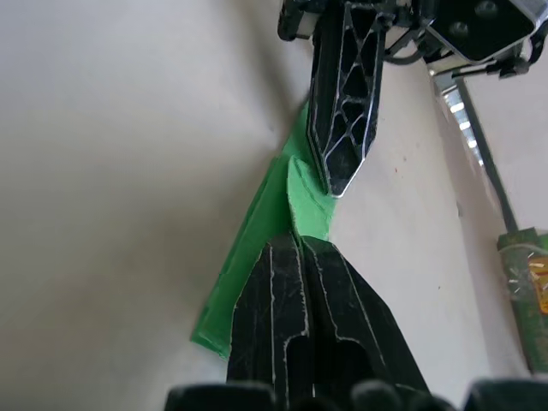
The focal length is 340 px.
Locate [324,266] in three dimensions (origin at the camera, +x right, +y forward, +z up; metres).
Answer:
(0.011, 0.075, -0.014)

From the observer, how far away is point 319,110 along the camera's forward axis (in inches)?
5.11

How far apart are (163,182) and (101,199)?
0.76 inches

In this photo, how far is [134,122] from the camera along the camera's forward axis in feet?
0.31

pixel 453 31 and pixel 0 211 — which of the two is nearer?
pixel 0 211

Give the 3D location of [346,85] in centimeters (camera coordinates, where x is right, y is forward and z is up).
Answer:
(2.9, 13.2, 4.7)

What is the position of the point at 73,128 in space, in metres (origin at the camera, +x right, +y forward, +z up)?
(-0.050, 0.082, 0.019)

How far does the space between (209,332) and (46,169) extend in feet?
0.19

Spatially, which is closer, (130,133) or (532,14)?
(130,133)

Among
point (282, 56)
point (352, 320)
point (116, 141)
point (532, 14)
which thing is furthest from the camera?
point (282, 56)

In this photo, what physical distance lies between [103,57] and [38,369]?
8.0 cm

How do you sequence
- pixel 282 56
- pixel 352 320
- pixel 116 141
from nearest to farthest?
pixel 352 320 → pixel 116 141 → pixel 282 56

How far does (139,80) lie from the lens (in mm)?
101

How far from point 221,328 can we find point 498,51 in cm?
16.0

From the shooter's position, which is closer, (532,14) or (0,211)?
(0,211)

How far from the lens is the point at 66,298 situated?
7.1 centimetres

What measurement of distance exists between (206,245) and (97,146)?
40 mm

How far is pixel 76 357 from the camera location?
2.73 inches

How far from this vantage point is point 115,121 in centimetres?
9.1

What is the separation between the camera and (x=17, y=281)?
0.07 meters

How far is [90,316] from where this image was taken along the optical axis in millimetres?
73

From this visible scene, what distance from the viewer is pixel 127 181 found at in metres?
0.09

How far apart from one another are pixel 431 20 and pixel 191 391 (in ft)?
0.49
